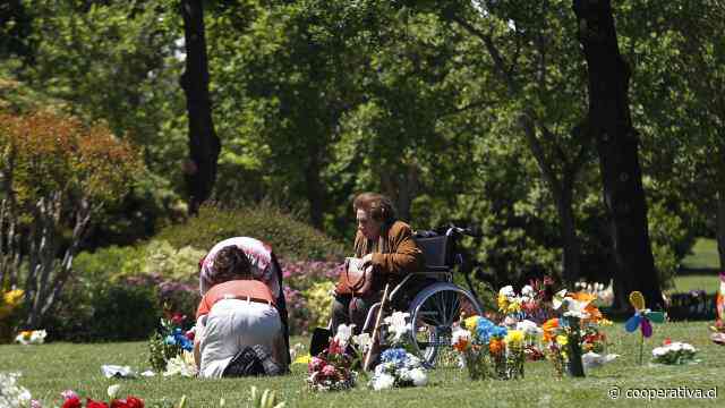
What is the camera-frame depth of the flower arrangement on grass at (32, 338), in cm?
3615.6
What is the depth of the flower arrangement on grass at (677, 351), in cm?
2198.4
